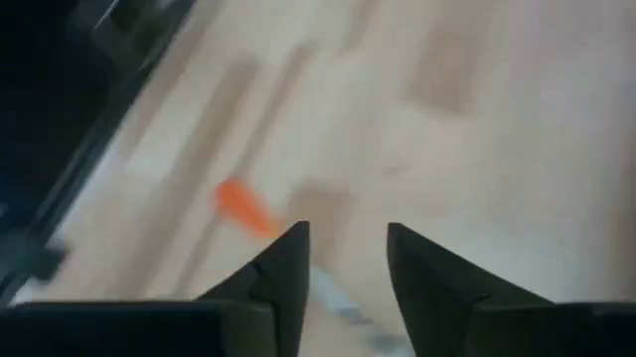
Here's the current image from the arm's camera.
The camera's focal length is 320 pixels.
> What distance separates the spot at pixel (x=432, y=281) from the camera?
72 millimetres
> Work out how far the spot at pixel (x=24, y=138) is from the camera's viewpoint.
237 millimetres
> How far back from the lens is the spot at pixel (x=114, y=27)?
248 millimetres
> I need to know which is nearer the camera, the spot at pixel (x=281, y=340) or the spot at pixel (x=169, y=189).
the spot at pixel (x=281, y=340)
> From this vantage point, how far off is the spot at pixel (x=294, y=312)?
77 millimetres
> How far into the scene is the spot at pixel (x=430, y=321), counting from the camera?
74 millimetres
